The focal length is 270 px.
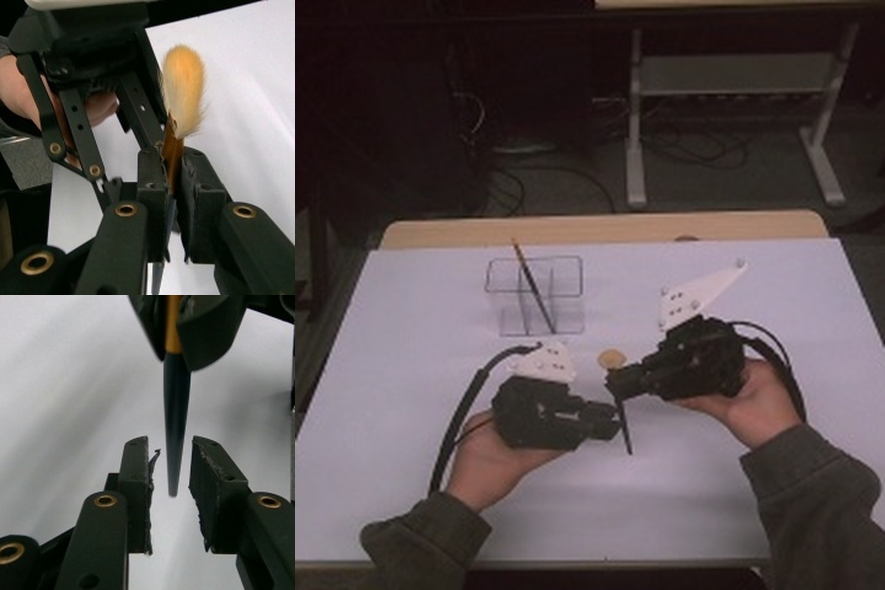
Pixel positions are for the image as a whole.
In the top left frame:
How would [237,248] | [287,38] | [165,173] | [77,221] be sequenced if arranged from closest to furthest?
[237,248] < [165,173] < [77,221] < [287,38]

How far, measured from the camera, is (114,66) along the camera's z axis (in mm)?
147

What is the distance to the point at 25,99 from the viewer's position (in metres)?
0.178

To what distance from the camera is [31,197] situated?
18.54 inches

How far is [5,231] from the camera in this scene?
1.287 ft

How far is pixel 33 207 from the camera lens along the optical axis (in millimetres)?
453

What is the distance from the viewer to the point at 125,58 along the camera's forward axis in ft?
0.489

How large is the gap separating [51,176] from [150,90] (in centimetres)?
106.3

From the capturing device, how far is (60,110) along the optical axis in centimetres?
14.6

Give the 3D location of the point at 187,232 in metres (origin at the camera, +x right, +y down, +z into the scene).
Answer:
(0.012, 0.026, 0.081)

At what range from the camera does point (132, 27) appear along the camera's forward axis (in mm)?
134

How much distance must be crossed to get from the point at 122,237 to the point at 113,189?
8.0 centimetres

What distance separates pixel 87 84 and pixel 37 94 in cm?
2.7

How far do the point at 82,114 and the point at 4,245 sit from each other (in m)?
0.331

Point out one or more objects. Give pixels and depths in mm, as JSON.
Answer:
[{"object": "brush", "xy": [183, 92], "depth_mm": 77}]

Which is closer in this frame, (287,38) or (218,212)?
(218,212)

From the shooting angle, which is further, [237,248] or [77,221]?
[77,221]

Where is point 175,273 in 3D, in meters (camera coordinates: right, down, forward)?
(0.023, 0.107, 0.227)
